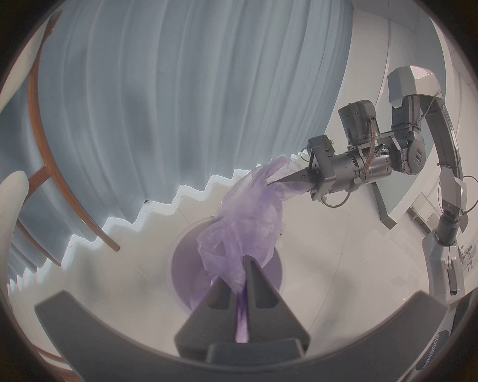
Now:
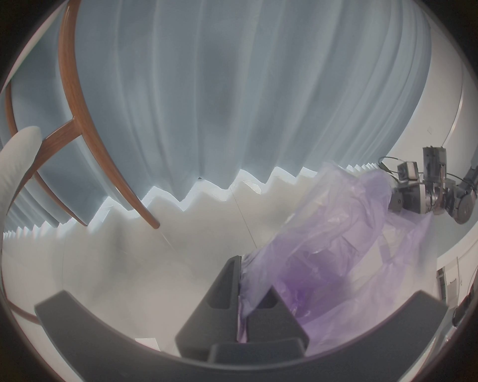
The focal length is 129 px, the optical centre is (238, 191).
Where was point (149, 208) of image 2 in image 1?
[109, 234]
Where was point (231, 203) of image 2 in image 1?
[177, 215]
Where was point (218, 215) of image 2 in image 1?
[167, 227]
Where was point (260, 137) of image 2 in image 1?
[186, 154]
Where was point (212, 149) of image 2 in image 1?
[147, 172]
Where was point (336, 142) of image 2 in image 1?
[259, 140]
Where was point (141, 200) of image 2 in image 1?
[102, 229]
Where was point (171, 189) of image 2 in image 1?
[122, 214]
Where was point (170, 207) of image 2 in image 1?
[126, 231]
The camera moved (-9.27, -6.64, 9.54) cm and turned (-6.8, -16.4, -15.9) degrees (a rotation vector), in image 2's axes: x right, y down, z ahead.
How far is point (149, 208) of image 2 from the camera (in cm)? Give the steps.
In image 1: (109, 234)
Lens distortion: too large to triangulate
Estimated depth ≈ 43.3 cm
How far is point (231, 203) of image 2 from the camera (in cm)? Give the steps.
In image 1: (177, 215)
Lens distortion: small
With the camera's turn undone = (177, 215) rotated by (6.8, 16.4, 15.9) degrees = (216, 187)
Parallax in y = 187 − 203 = -16 px
Pixels from centre = 187 − 191 = -4 px
Depth = (focal length × move down − pixels from centre × move ahead) / parallax = (129 × (-6.64) − (-4) × 9.54) / (-16) = (-856.56 − (-38.16)) / (-16) = -818.4 / (-16) = 51.1 cm
